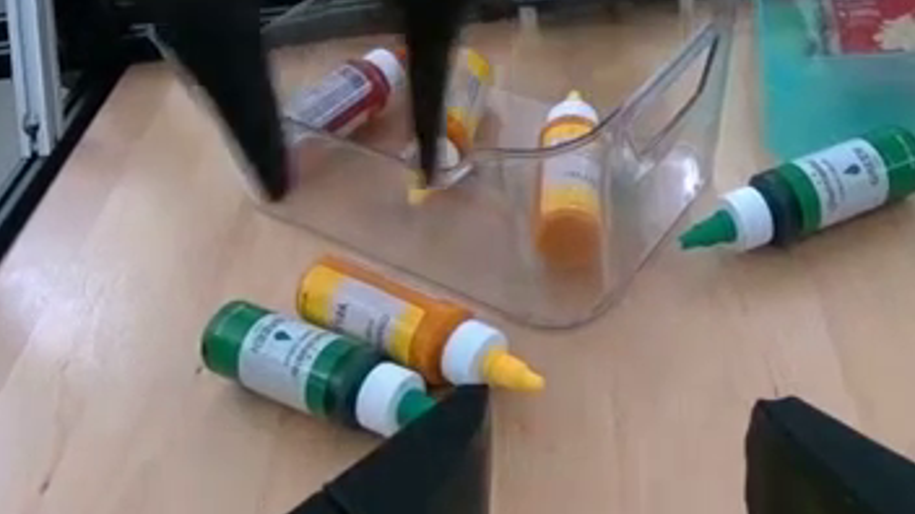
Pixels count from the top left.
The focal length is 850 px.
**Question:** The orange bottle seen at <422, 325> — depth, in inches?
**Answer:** 13.4 inches, roughly.

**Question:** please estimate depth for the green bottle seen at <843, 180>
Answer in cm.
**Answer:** That's 38.0 centimeters.

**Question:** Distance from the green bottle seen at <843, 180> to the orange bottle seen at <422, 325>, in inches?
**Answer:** About 7.8 inches.

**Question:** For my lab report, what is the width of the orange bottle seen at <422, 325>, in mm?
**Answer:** Maybe 30 millimeters.

